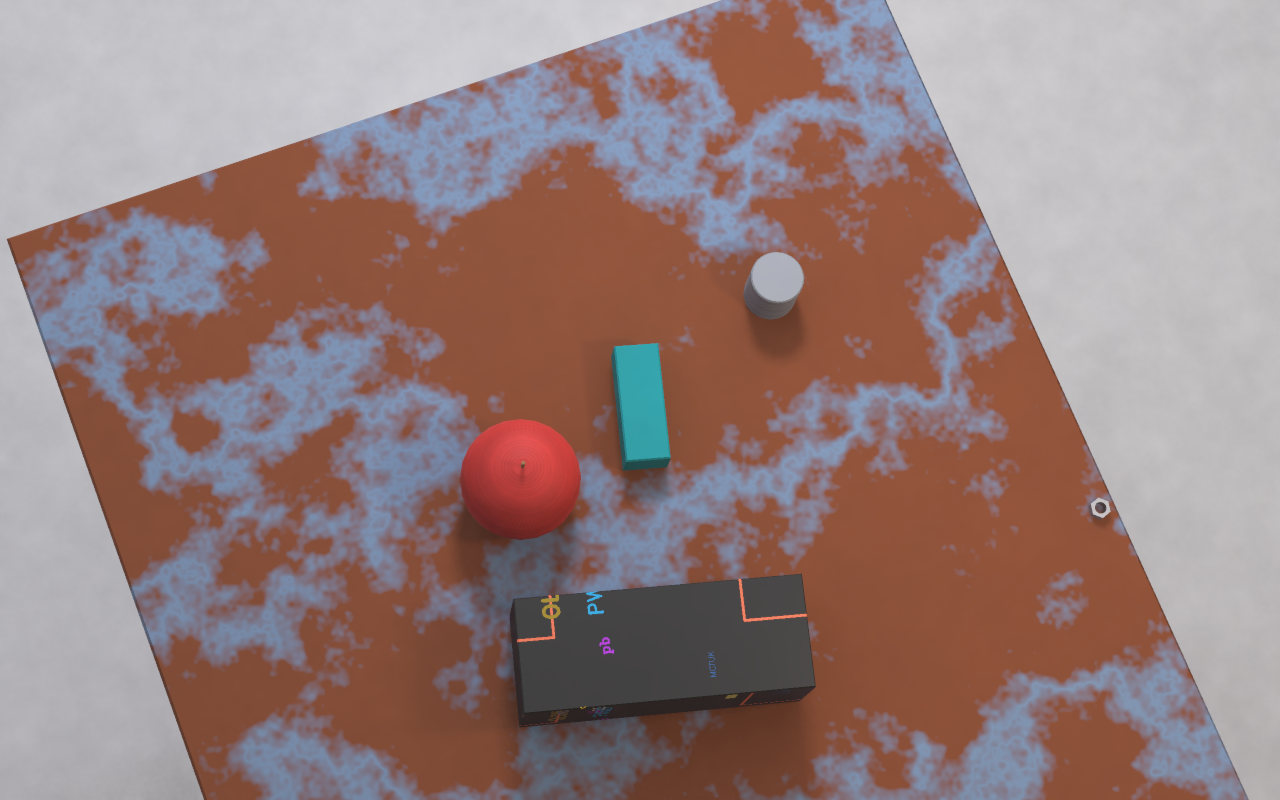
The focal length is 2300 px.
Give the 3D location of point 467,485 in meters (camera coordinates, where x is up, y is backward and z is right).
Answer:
(-0.057, -1.536, -0.115)

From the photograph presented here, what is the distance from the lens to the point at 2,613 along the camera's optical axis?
224.9 centimetres

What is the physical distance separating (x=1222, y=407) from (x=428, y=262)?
43.39 inches

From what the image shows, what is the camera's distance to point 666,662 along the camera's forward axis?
1500mm

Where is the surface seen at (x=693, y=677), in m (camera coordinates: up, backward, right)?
(-0.181, -1.499, 0.035)

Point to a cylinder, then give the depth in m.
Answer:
(773, 285), 1.607 m

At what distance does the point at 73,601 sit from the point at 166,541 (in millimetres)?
741

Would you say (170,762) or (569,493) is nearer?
(569,493)

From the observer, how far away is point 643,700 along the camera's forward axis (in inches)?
58.76

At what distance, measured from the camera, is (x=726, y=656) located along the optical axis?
59.25 inches

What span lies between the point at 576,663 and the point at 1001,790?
1.024 ft

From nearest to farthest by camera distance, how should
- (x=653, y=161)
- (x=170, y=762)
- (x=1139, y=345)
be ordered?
1. (x=653, y=161)
2. (x=170, y=762)
3. (x=1139, y=345)

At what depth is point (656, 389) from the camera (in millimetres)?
1593

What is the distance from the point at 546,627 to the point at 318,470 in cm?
20.7

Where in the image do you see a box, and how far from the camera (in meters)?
(661, 650), 1.502 meters

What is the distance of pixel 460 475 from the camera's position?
1.549 m

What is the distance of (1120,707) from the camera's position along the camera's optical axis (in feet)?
5.223

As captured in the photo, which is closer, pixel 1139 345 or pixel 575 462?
pixel 575 462

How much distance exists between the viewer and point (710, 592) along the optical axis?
1515mm
